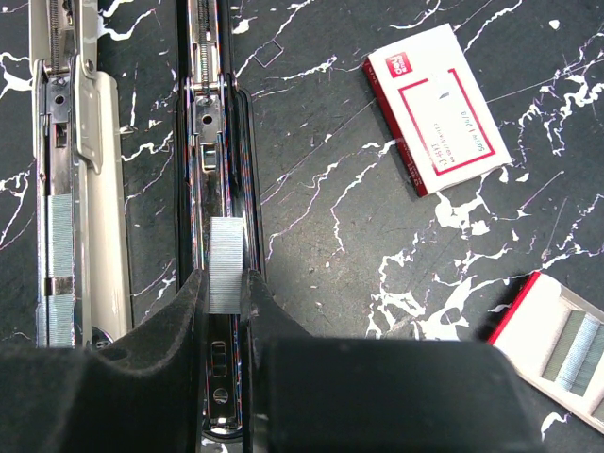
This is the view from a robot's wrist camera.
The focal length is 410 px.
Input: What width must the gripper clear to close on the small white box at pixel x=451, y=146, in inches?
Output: 1.6 inches
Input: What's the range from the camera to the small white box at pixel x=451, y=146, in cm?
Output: 17.5 centimeters
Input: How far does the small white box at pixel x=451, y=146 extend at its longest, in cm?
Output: 6.8 centimeters
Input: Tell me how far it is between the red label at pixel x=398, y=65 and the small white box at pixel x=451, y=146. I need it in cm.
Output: 4.3 centimeters
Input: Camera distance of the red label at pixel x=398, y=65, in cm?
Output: 18.1 centimeters
